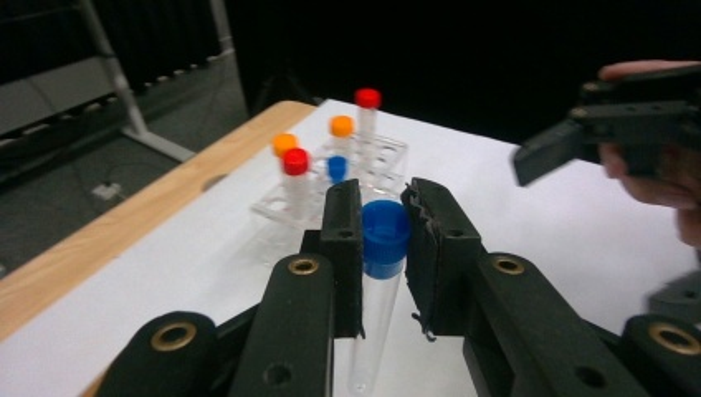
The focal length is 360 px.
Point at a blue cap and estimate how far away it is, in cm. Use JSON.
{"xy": [386, 219], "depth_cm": 9.3}
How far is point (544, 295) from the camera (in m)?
0.061
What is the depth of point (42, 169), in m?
1.509
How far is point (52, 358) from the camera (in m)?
0.277
